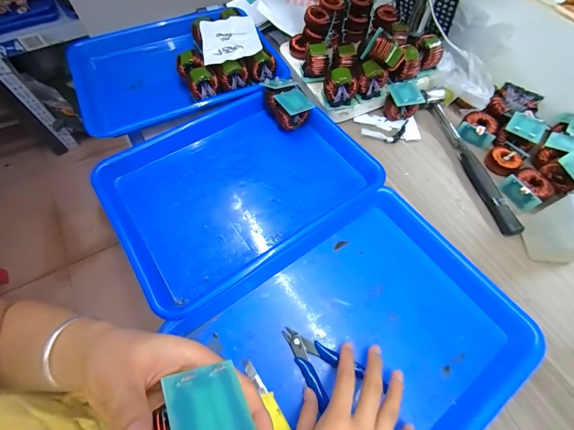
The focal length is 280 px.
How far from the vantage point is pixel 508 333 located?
0.30 metres

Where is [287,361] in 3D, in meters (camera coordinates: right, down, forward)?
(0.000, 0.155, 0.301)

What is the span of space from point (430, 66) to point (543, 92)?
175 mm

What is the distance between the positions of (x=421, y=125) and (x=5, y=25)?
4.584ft

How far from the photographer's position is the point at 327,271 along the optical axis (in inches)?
13.84

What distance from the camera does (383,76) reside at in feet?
1.41

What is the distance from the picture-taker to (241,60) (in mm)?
453

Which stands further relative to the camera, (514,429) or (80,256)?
(80,256)

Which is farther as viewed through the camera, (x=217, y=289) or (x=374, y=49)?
(x=374, y=49)

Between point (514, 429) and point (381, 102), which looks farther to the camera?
point (381, 102)

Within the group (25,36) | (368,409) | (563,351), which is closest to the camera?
(368,409)

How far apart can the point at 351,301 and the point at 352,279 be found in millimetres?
27

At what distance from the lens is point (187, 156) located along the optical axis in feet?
1.42

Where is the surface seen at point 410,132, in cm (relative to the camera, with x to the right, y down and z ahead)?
(20.0, -13.3, 46.0)

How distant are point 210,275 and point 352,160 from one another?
0.25m

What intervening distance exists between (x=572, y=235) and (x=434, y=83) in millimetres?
317

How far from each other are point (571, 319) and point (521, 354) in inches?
4.43

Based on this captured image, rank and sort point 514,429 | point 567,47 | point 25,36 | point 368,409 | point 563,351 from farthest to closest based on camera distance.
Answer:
point 25,36 → point 567,47 → point 563,351 → point 514,429 → point 368,409

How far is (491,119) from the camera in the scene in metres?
0.45

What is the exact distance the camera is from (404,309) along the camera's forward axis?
1.082 feet

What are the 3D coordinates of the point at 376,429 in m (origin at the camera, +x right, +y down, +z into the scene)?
(0.074, 0.178, 0.236)

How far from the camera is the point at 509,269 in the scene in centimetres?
36.1

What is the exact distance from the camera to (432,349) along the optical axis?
30.7cm
